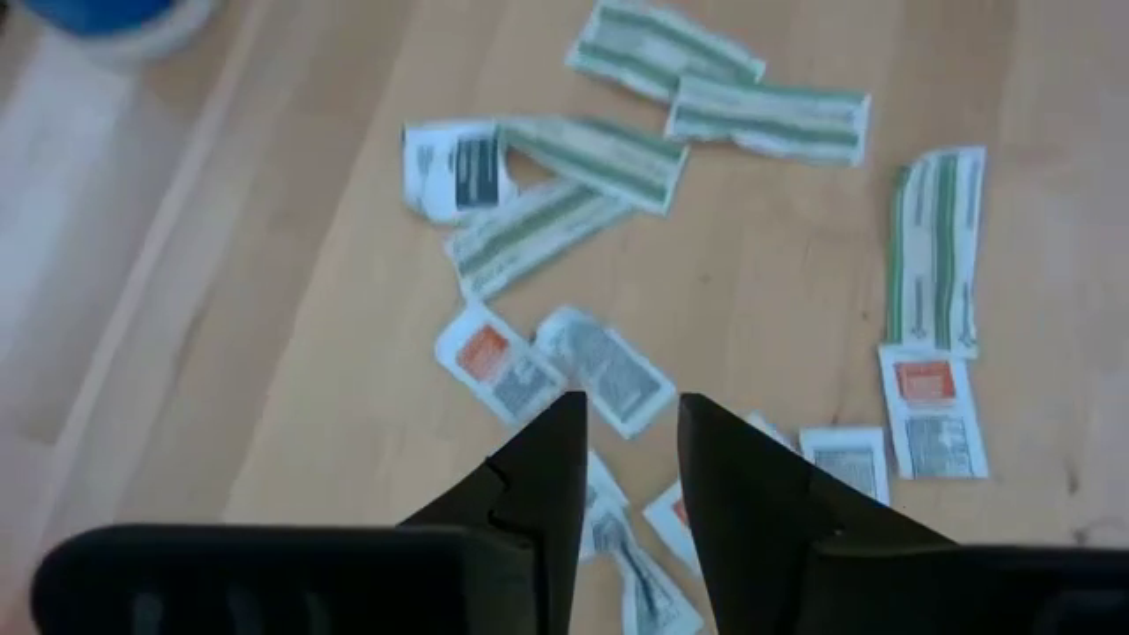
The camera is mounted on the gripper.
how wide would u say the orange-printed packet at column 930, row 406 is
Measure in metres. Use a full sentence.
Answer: The true width of the orange-printed packet at column 930, row 406 is 0.033 m.
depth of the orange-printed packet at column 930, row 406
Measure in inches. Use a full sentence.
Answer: Measured from the camera, the orange-printed packet at column 930, row 406 is 8.7 in away.
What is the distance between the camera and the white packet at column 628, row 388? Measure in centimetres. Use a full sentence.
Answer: Measured from the camera, the white packet at column 628, row 388 is 23.6 cm away.
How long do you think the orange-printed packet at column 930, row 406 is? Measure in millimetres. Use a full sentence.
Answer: The longest measurement of the orange-printed packet at column 930, row 406 is around 47 mm.
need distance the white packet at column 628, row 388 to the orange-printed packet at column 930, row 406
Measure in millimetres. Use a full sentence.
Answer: Measured in 3D, the distance from the white packet at column 628, row 388 to the orange-printed packet at column 930, row 406 is 117 mm.
